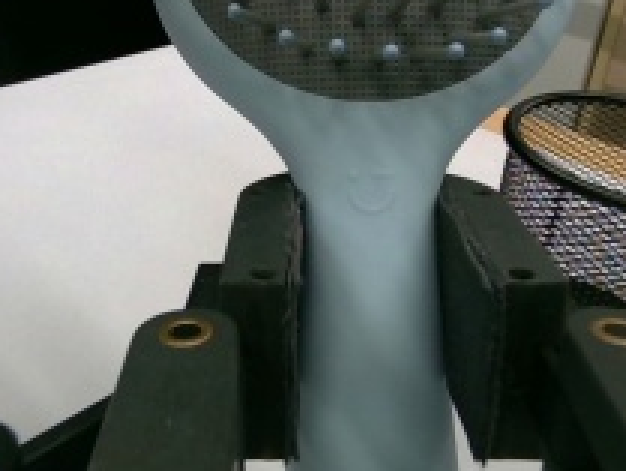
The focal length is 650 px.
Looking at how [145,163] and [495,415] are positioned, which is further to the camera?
[145,163]

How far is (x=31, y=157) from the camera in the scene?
38.8cm

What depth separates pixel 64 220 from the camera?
0.336 metres

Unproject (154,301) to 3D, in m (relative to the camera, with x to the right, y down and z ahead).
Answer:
(-0.070, 0.029, 0.290)

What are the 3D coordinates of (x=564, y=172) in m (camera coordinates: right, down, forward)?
(0.081, -0.020, 0.208)

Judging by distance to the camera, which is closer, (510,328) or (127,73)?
(510,328)

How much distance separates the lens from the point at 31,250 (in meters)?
0.314

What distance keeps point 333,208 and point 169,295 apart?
222 mm

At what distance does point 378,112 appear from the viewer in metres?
0.083

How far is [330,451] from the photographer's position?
0.278 ft

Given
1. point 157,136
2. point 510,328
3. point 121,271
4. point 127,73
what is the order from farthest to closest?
point 127,73 > point 157,136 > point 121,271 > point 510,328

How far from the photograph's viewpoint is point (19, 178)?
36.8 cm

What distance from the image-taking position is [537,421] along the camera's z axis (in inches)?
2.91

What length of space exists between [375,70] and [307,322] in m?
0.034

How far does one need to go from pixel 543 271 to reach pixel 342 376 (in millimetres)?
29

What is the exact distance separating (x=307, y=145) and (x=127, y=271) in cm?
23.9

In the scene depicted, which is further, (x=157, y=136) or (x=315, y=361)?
(x=157, y=136)

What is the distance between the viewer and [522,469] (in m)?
0.230

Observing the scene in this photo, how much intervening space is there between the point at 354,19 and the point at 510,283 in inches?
1.50

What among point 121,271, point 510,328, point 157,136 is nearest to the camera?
point 510,328

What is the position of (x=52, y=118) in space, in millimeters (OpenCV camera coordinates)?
(-176, -79, 433)

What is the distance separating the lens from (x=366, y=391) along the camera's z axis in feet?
0.275
